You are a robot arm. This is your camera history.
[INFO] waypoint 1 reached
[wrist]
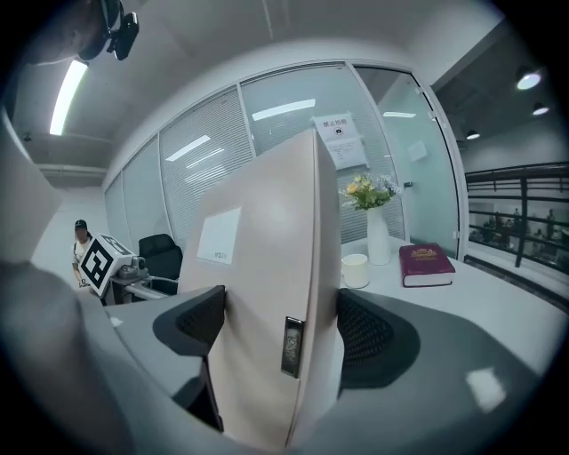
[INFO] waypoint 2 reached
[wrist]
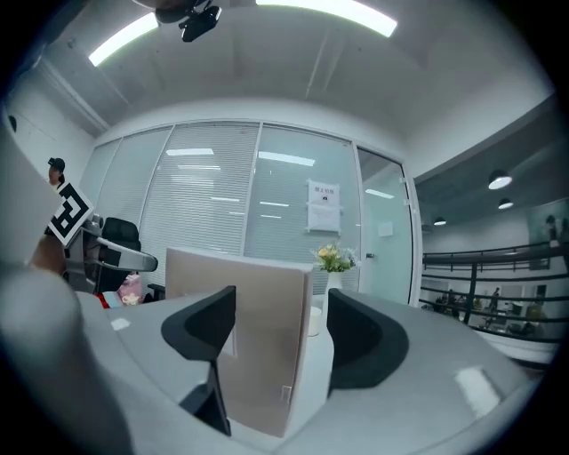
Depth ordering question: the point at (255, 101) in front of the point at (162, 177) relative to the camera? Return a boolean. False
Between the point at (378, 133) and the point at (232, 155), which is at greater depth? The point at (378, 133)
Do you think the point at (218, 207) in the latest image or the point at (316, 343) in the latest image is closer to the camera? The point at (316, 343) in the latest image
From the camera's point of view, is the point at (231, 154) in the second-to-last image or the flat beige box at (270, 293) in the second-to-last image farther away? The point at (231, 154) in the second-to-last image
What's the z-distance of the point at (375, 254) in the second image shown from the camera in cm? 123.6 centimeters
